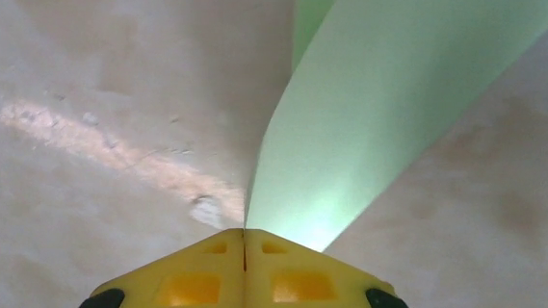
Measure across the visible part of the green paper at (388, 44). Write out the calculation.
True span ≈ 6.8 cm
Edge pixels: (333, 5), (470, 102)
Apparent span = √((470 - 333)² + (102 - 5)²) = 168 px
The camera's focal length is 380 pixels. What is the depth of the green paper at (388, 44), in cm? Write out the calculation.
Depth = focal length × true span / apparent span = 380 × 6.8 / 168 = 15.4 cm
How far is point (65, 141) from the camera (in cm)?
15.8
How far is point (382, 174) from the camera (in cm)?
15.8
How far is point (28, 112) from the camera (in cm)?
15.6
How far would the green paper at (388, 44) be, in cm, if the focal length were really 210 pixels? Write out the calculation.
Depth = focal length × true span / apparent span = 210 × 6.8 / 168 = 8.5 cm
